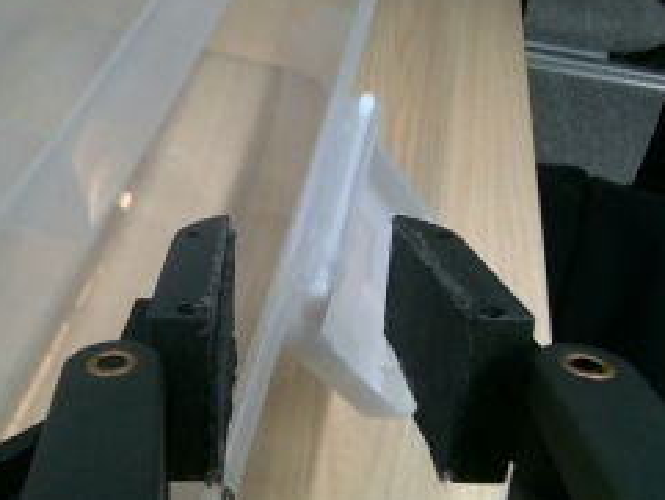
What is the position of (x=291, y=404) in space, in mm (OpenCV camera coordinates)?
(-15, 53, 209)

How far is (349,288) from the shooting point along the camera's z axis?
0.121 meters

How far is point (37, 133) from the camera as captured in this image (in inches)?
10.20

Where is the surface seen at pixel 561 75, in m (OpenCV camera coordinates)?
(0.469, -0.362, 1.290)

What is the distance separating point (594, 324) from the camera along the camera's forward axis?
0.333 metres

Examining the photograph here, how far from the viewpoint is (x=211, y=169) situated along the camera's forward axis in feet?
0.856

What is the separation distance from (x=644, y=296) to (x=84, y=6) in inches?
13.29

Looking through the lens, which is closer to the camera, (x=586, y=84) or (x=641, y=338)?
(x=641, y=338)

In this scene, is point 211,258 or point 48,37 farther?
point 48,37

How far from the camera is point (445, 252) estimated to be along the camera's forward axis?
0.091 metres

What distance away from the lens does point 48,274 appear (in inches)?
8.73

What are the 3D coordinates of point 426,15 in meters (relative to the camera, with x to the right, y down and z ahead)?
(0.052, -0.134, 0.344)

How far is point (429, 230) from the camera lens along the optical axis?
99 millimetres

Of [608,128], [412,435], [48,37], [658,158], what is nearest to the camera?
[412,435]

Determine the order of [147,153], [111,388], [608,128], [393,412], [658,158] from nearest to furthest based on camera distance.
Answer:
1. [111,388]
2. [393,412]
3. [147,153]
4. [658,158]
5. [608,128]

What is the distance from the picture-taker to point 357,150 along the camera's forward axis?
135 mm

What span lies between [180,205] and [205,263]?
17.0 cm

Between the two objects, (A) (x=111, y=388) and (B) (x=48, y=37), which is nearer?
(A) (x=111, y=388)

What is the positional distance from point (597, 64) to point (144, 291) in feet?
4.338

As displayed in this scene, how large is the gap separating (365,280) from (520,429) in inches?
2.50

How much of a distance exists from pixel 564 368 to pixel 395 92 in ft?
0.822

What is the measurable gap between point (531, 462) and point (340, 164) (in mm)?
74

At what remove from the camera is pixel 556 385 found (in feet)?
0.225
